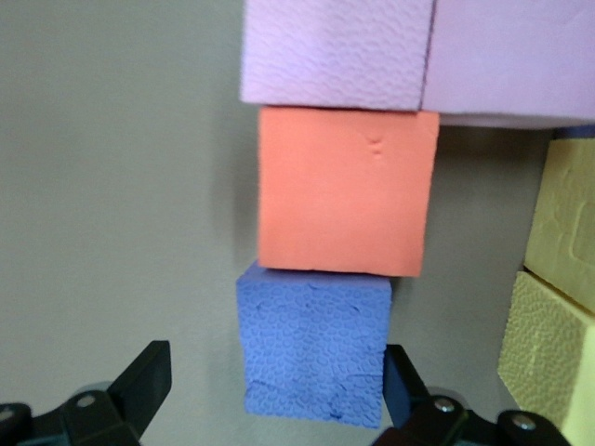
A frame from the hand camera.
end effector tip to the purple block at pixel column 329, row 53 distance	12.9 centimeters
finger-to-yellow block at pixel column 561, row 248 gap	13.3 centimeters
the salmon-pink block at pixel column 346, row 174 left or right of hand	Right
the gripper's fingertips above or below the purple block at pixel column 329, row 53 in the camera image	Below
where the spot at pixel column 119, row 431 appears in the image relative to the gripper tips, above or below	Below
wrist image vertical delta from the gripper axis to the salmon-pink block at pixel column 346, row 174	Up 8.4 centimeters
